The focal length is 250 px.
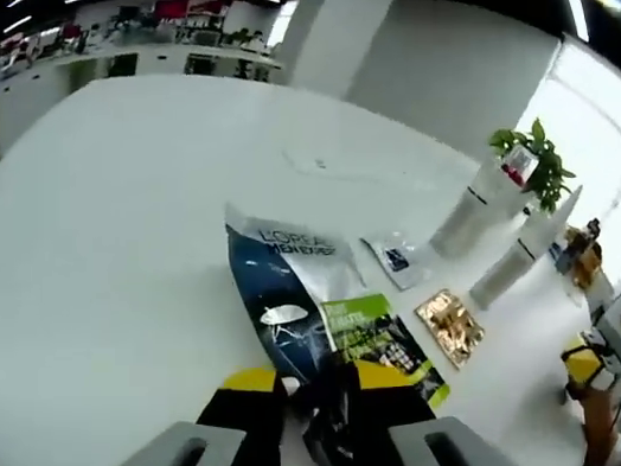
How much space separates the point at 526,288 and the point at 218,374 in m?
0.64

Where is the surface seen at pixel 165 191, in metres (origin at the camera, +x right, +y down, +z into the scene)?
(-0.166, -0.050, 0.252)

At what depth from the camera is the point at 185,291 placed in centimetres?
17.9

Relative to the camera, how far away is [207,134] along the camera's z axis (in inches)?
15.28

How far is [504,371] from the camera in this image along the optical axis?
216 mm

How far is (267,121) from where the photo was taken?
525 millimetres

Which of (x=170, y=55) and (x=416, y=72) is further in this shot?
(x=416, y=72)

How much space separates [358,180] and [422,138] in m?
1.12

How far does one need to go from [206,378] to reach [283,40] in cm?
337.3

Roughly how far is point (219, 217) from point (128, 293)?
0.12m

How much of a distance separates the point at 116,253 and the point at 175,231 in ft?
0.21

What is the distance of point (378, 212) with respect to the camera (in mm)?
378

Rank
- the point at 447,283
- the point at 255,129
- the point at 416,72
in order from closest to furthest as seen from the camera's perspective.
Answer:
the point at 447,283 < the point at 255,129 < the point at 416,72

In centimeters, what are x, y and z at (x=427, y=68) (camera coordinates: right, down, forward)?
(141.4, -205.2, 235.4)

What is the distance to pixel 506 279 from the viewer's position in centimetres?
27.3

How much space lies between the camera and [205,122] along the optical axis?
425 millimetres

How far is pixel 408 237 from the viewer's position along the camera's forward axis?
0.35 m

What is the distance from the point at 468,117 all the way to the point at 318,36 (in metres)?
1.80

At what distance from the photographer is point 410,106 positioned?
2676mm

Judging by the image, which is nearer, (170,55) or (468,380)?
(468,380)

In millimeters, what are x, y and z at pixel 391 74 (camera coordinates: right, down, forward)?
(1092, -2186, 2806)

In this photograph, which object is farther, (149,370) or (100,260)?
(100,260)

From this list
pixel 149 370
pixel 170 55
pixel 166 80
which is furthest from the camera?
pixel 170 55
